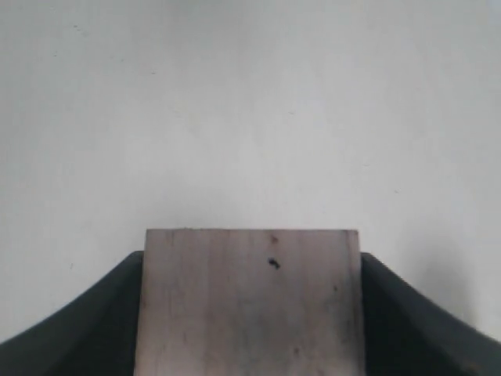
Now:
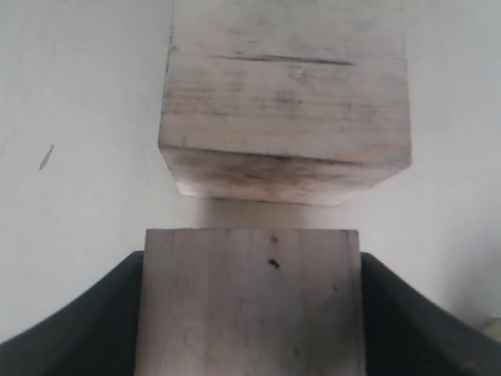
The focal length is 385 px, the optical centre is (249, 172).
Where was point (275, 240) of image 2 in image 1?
moved
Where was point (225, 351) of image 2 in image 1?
on the gripper
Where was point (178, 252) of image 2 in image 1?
moved
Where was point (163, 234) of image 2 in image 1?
moved
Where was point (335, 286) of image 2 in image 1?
moved
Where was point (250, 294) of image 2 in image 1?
on the gripper
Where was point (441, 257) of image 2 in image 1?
out of view
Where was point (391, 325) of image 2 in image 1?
on the gripper
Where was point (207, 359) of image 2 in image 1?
on the gripper
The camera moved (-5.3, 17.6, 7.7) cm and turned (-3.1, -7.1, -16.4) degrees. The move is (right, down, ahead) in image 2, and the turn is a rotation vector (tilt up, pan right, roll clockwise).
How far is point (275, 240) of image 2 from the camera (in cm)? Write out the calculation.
In image 1: it moved, so can't triangulate
Estimated depth ≈ 10.2 cm
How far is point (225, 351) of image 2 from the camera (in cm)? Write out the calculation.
In image 1: it moves with the camera, so can't triangulate
Estimated depth ≈ 6.8 cm
